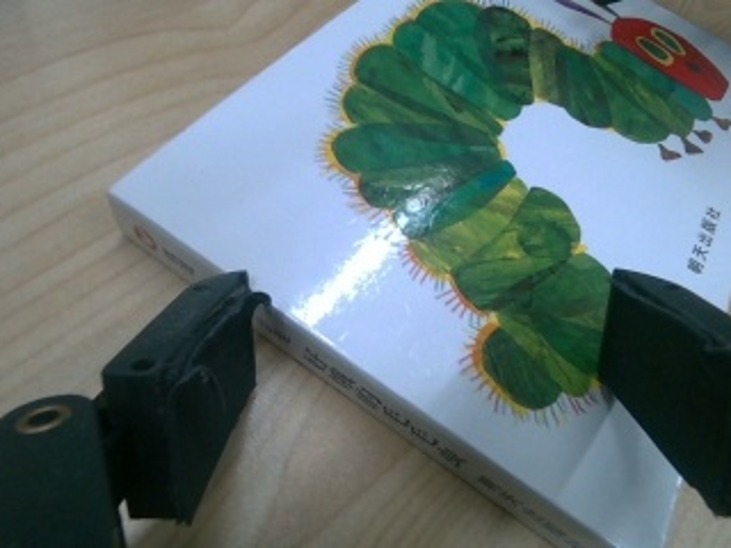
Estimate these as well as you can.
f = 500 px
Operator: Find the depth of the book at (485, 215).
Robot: About 0.110 meters.
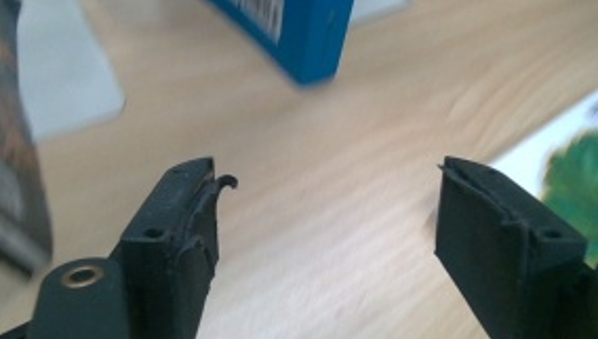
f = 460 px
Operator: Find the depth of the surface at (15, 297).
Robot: About 0.181 meters.
